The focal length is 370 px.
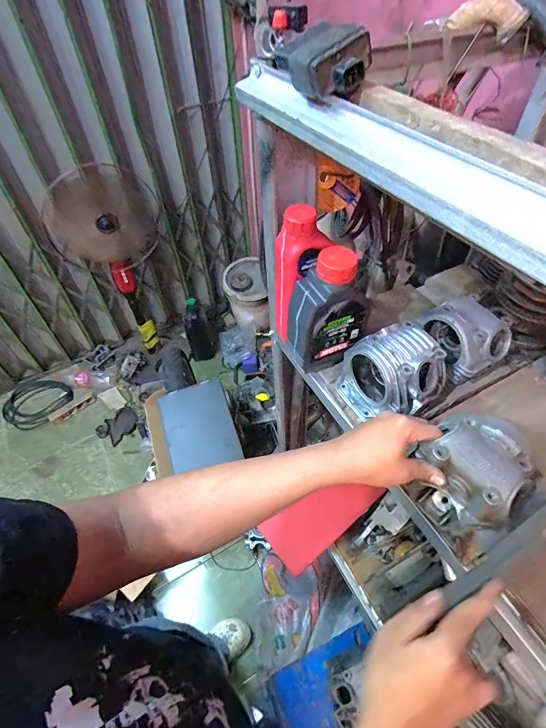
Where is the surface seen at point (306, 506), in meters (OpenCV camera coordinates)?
(0.095, 0.395, 1.018)

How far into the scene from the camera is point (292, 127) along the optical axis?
0.357m

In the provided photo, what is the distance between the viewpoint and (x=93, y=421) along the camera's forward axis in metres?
1.821

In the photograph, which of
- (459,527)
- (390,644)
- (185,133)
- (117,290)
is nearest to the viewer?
(390,644)

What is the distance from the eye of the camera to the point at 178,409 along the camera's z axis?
4.386 feet

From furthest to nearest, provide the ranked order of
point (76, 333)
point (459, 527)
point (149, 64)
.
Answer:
point (76, 333), point (149, 64), point (459, 527)

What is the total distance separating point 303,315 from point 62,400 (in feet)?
5.661

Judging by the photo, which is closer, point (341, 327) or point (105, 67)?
point (341, 327)

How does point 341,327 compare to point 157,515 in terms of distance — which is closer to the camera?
point 157,515

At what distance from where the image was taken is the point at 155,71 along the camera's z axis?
133.7 cm

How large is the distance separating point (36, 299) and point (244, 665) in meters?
1.747

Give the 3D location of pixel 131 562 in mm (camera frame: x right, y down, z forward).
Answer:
(-132, 186, 347)

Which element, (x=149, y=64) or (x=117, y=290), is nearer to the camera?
(x=149, y=64)

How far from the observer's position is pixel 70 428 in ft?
5.962

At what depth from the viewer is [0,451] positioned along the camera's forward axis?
179.1 centimetres

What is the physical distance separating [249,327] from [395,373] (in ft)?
5.208

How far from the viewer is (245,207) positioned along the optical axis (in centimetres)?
189.5

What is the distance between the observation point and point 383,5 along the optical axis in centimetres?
88.1

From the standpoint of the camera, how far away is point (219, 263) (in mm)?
2159

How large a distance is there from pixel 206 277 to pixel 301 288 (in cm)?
180.2

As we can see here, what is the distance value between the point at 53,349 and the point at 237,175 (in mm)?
1357

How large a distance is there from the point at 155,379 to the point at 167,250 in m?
0.634

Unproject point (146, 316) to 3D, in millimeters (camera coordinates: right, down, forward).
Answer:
(-694, -255, 2083)
